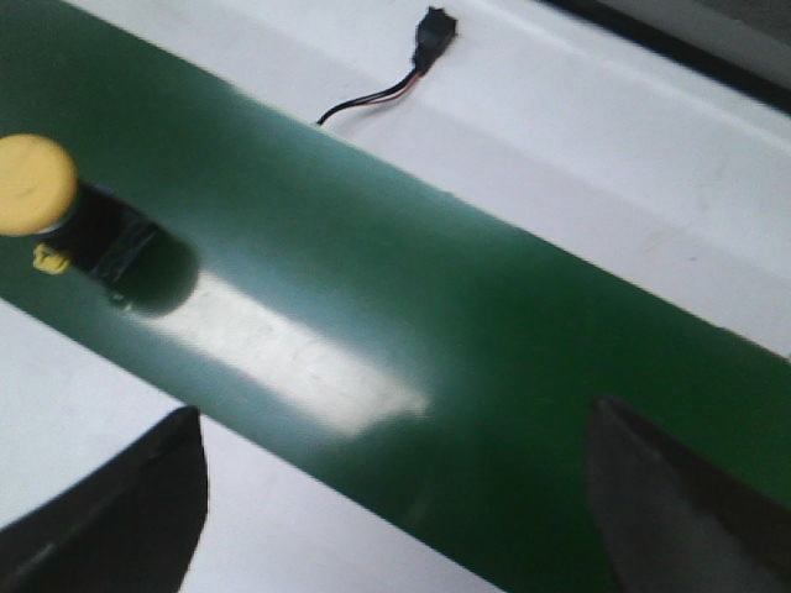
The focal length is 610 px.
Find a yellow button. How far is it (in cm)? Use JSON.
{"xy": [37, 169], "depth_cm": 21.3}
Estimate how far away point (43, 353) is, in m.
0.343
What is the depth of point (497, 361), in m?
0.272
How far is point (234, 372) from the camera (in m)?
0.272
